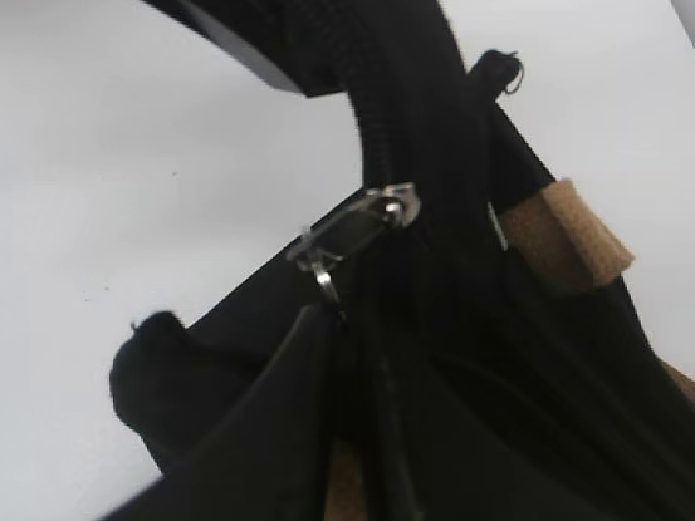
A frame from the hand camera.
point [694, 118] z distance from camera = 38.6 centimeters
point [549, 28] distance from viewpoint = 38.6 centimeters
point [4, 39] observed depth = 32.6 centimeters
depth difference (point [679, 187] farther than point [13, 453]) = 9.0 centimeters
